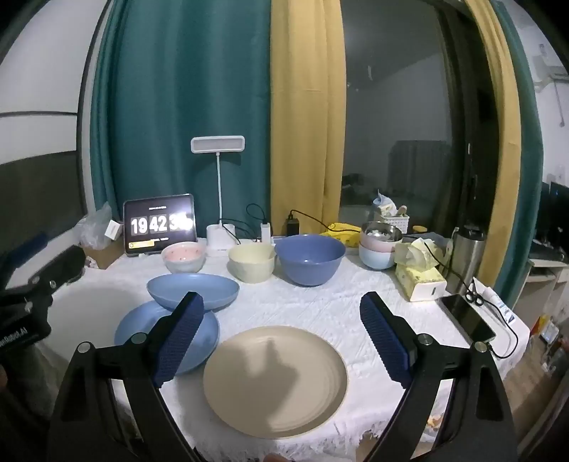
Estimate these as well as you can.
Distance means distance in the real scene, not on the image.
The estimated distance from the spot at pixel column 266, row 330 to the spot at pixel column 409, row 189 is 1.08 m.
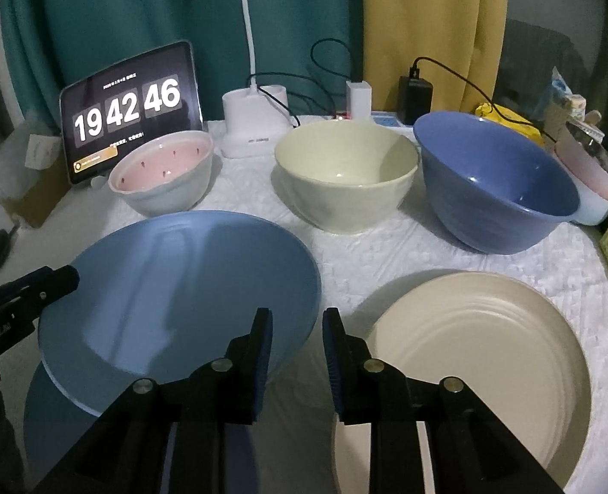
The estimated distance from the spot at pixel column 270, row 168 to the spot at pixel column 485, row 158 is 0.25 m.
